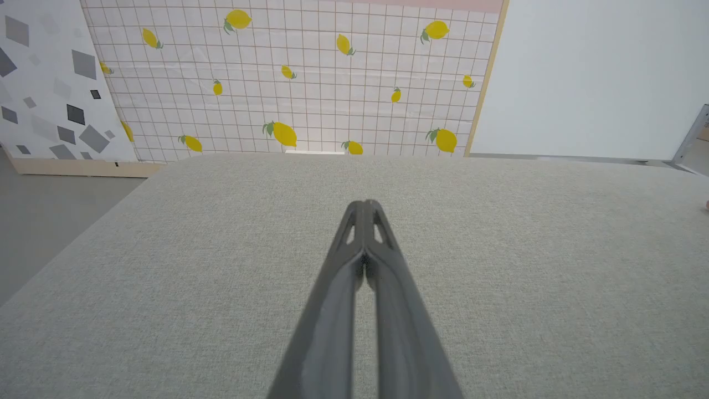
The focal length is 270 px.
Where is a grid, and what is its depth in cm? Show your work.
Location: (330, 103)
Endpoints: (107, 81), (482, 81)
Size in pixels = 482 − 107 = 375 px
Real size ≈ 122.3 cm
Distance = focal length × real size / size in pixels = 270 × 122.3 / 375 = 88.1 cm
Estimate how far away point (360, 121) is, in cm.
93.9
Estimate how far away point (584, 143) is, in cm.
119.5
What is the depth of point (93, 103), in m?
0.88
